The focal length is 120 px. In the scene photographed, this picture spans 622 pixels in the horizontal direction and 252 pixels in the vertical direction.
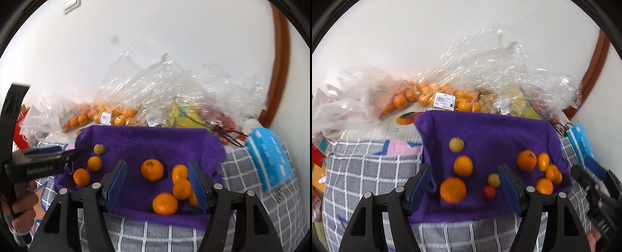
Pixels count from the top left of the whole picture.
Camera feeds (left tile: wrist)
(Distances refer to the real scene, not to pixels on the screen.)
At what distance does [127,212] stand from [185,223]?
95mm

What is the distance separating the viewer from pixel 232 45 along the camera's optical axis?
25.5 cm

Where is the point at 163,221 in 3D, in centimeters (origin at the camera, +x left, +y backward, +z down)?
(-1.1, -14.9, 14.1)

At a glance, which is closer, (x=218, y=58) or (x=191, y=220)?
(x=191, y=220)

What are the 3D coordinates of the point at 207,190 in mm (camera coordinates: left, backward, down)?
(-33, -68, 39)

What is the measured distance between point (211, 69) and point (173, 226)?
296mm

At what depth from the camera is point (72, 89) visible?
1.312 ft

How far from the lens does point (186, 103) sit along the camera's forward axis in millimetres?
298

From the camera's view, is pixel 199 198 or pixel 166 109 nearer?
pixel 199 198

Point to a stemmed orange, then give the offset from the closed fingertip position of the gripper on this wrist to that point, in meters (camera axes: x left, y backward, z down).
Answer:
[152,169], offset (0.010, -0.082, 0.033)

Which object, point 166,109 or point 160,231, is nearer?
point 160,231

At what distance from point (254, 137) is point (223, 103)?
14.4 cm

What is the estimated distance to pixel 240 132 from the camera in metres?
0.29

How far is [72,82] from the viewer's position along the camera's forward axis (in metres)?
0.38

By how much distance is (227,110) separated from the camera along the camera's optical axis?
316 mm

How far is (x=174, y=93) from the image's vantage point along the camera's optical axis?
0.996 feet

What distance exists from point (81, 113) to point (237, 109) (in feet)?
1.79

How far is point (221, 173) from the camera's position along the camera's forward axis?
0.23m
